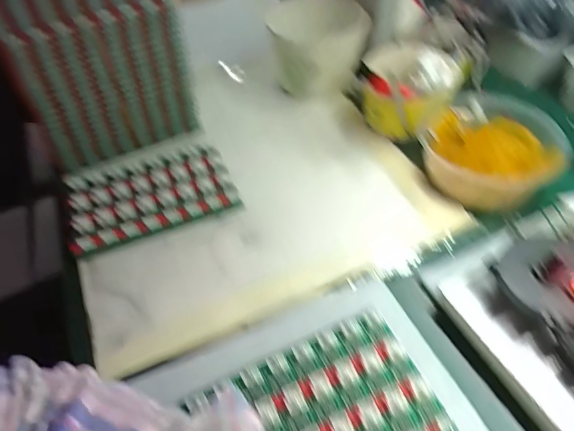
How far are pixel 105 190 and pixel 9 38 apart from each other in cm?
16.4

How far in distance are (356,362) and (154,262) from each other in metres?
0.22

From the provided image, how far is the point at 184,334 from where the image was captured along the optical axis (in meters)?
0.38

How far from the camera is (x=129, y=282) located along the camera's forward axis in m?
0.42

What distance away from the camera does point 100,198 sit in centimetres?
46.4

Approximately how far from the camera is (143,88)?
1.516 ft

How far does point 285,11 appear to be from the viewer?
0.66 metres

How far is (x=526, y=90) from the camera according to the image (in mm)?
597

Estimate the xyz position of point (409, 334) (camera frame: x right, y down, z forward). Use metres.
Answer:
(0.100, 0.097, 0.352)

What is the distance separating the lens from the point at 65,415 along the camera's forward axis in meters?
0.26

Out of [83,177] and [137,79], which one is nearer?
[137,79]

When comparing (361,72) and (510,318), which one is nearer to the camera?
(510,318)

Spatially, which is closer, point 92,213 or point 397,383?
point 397,383

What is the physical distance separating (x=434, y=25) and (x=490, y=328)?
492mm

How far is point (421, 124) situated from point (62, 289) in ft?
2.05

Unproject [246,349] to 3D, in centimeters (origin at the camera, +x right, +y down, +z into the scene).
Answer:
(-3.4, 11.4, 37.1)

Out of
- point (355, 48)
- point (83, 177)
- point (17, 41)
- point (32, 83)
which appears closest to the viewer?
point (17, 41)

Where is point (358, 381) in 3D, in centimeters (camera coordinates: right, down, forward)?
(5.4, 12.4, 32.5)

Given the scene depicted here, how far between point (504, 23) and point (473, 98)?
14.4 cm

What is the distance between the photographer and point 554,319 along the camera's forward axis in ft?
1.05

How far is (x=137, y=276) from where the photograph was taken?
42.0cm

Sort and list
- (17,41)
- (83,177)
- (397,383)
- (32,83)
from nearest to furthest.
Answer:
(397,383) < (17,41) < (32,83) < (83,177)

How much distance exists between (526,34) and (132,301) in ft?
1.88
